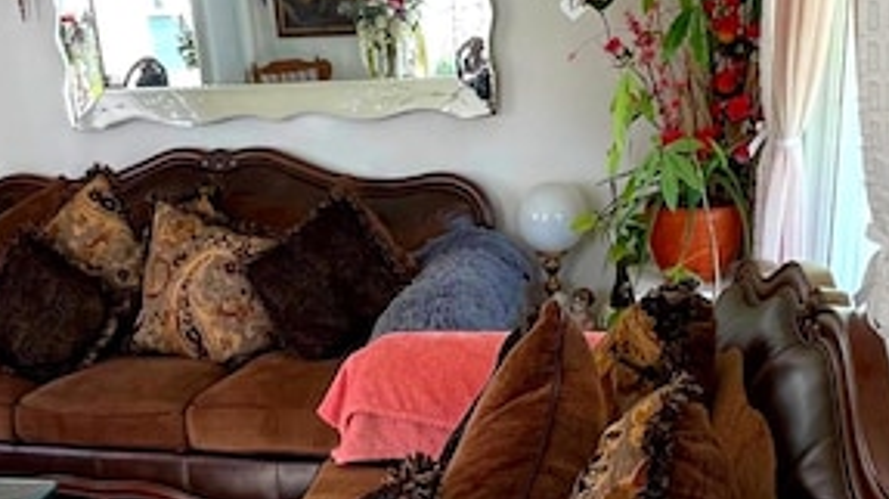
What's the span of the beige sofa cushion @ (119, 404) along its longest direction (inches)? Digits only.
22.3
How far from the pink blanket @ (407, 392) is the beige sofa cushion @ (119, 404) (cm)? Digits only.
94.8
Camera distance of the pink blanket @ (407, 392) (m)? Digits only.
2.517
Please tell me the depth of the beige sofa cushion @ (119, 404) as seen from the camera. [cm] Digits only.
305.2
